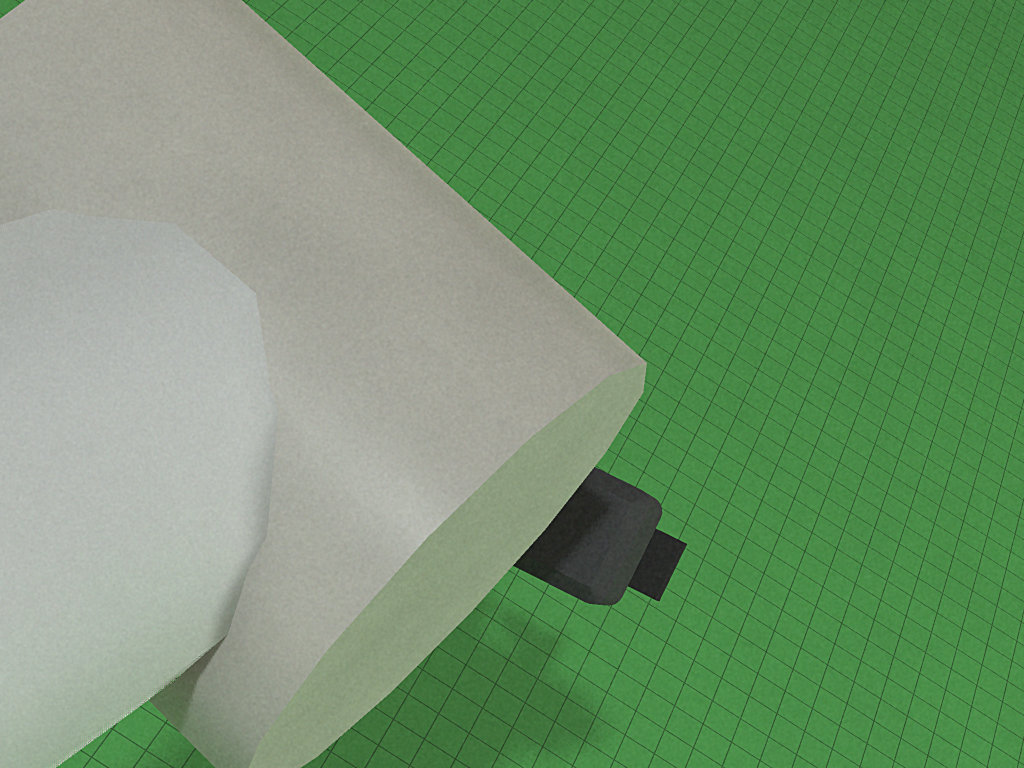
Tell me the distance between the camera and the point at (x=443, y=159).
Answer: roughly 1155 millimetres
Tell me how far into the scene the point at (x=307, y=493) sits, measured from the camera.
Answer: roughly 263 millimetres
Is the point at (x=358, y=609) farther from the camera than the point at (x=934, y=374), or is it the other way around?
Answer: the point at (x=934, y=374)
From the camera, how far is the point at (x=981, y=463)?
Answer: roughly 1182 millimetres
